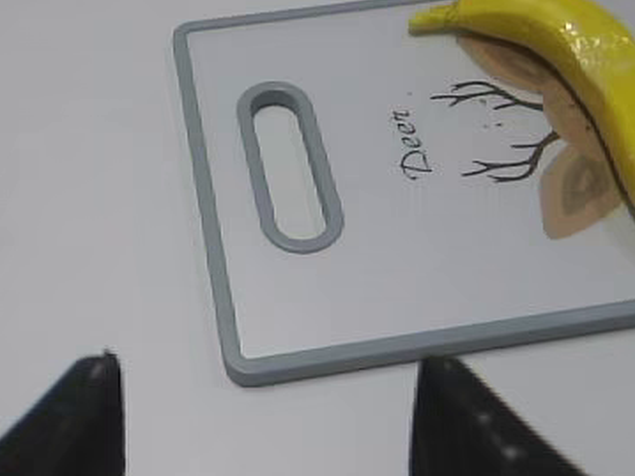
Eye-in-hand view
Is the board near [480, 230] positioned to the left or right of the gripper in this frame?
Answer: The board near [480, 230]? right.
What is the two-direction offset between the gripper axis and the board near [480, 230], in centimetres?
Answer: Go 10.3 centimetres to the right and 8.7 centimetres down.
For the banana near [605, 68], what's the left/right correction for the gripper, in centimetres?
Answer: Probably 16.8 centimetres to the right.
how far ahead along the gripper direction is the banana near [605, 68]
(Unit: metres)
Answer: 0.318 metres ahead.
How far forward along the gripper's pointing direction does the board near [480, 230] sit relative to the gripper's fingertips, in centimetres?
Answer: Something like 27.4 centimetres.
